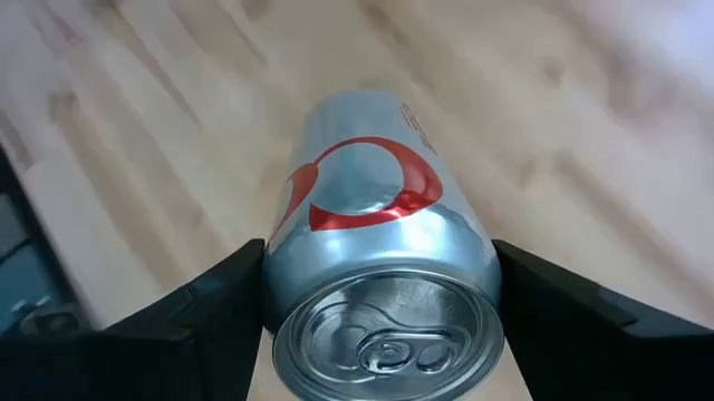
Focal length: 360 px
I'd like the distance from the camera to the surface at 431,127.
30.4 cm
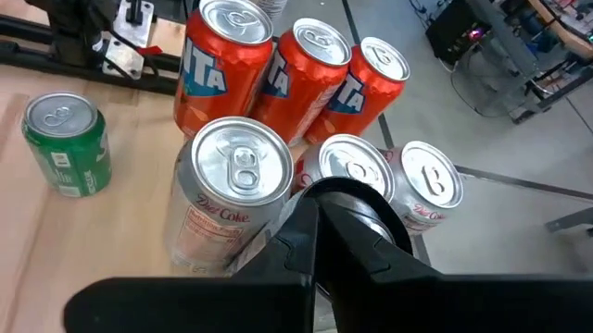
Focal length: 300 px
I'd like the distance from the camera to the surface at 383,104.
28.0 cm
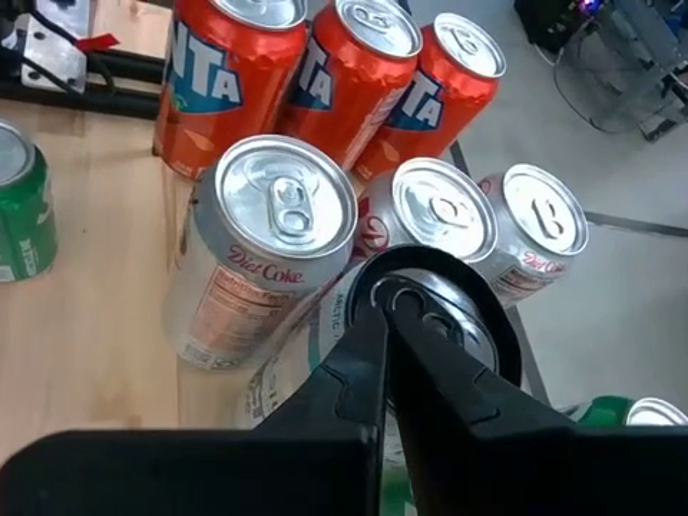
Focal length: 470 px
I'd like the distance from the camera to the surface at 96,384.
35.0 cm
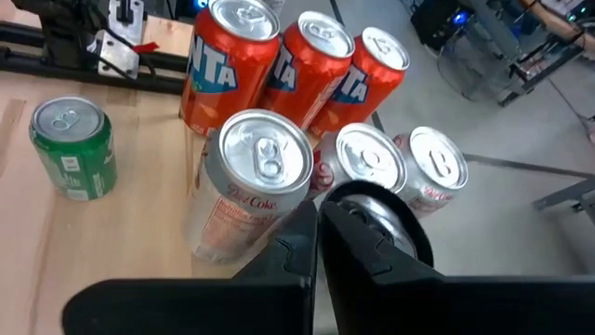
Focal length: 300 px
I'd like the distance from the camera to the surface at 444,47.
301.4 cm
